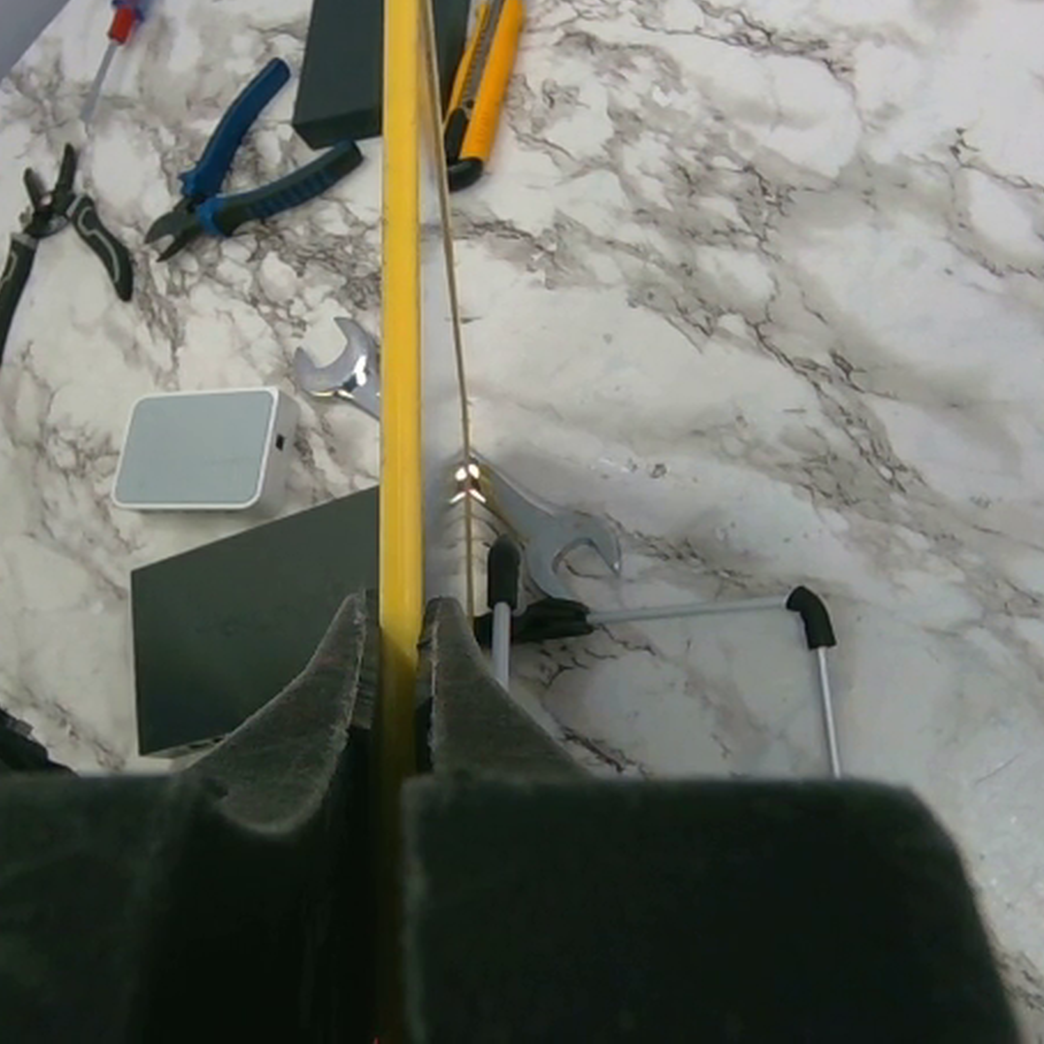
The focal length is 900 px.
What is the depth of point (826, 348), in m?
0.402
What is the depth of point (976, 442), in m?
0.366
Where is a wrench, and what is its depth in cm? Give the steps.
Position in the image: (348, 378)
Edges: (333, 397), (360, 326)
Size in pixels = √((360 - 333)² + (397 - 326)²) = 76 px
True size ≈ 4.3 cm
Depth = focal length × true size / size in pixels = 900 × 4.3 / 76 = 50.9 cm
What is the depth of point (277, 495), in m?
0.487
